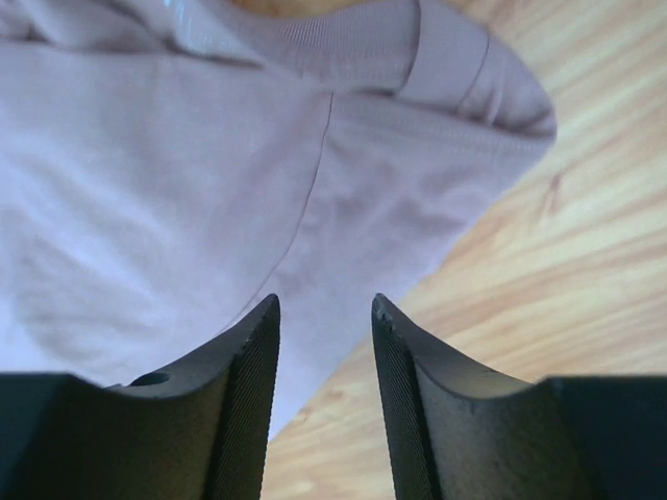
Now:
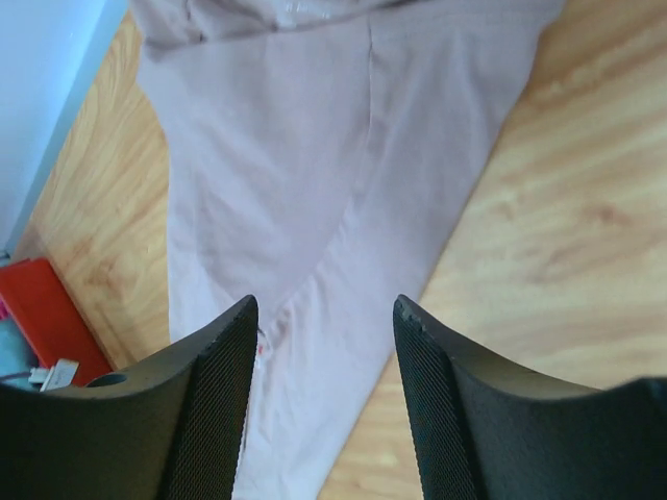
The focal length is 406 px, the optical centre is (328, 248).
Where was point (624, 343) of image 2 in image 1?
[493, 322]
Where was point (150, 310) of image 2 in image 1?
out of view
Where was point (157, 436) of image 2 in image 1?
on the gripper
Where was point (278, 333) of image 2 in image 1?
hidden
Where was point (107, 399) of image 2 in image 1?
on the gripper
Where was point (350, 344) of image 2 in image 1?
hidden
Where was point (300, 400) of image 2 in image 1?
hidden
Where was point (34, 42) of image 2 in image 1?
out of view
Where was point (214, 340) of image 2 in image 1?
on the gripper
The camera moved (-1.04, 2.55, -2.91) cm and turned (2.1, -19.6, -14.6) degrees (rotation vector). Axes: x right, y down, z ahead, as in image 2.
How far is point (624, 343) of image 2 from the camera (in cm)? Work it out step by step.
Match in image 1: (493, 322)
Lens distortion: small
With the camera's turn undone = (493, 322) rotated by (-2.1, 19.6, 14.6) degrees = (656, 426)
Shift in y = 426 − 343 = 83 px
Pixels from centre = 426 − 248 = 178 px
Depth = (focal length × move down − pixels from centre × move ahead) / shift = (406 × 2.55 − 178 × (-2.91)) / 83 = (1035.3 − (-517.98)) / 83 = 1553.28 / 83 = 18.7 cm
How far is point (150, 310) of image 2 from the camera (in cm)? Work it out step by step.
Match in image 1: out of view, so can't triangulate
Depth by eye ≈ 48.6 cm
